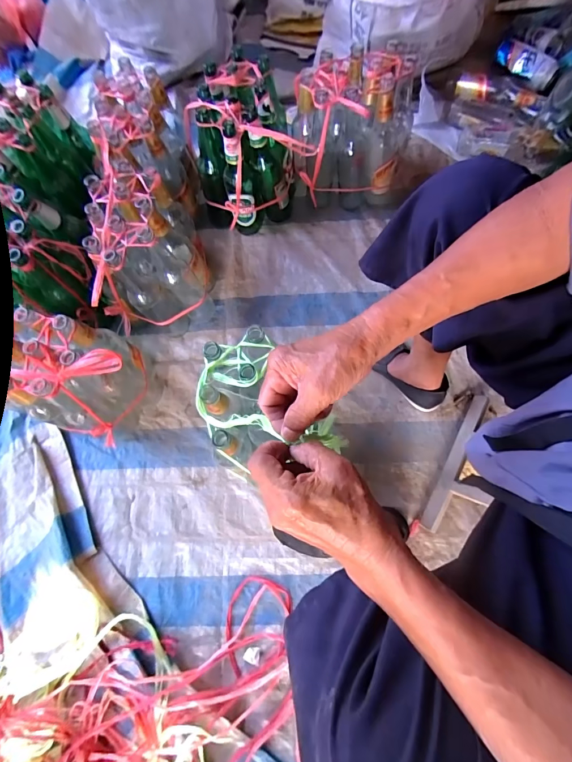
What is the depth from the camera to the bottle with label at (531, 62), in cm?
90.3
